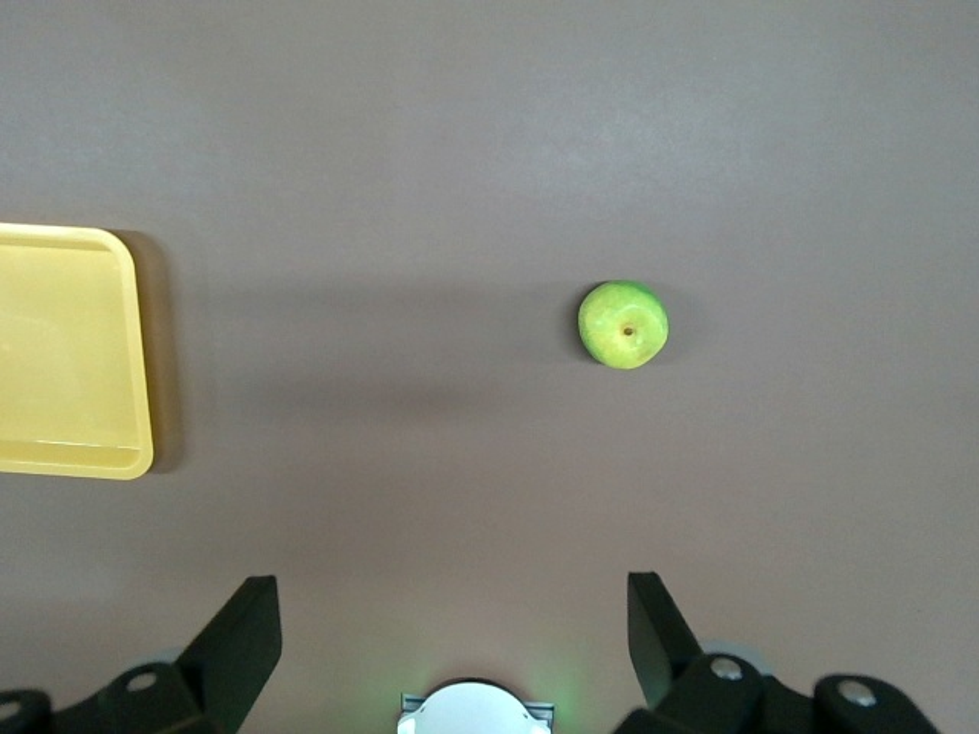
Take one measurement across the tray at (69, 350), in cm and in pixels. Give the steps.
True size ≈ 26.3 cm
Edges: (76, 228), (76, 474)
Size in the image = 474 - 228 = 246 px
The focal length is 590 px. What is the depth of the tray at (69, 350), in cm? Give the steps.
Depth = focal length · true size / size in the image = 590 · 26.3 / 246 = 63.1 cm
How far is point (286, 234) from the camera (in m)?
0.58
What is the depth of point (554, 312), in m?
0.59
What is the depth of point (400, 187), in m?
0.56
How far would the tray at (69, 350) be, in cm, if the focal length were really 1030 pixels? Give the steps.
Depth = focal length · true size / size in the image = 1030 · 26.3 / 246 = 110.1 cm
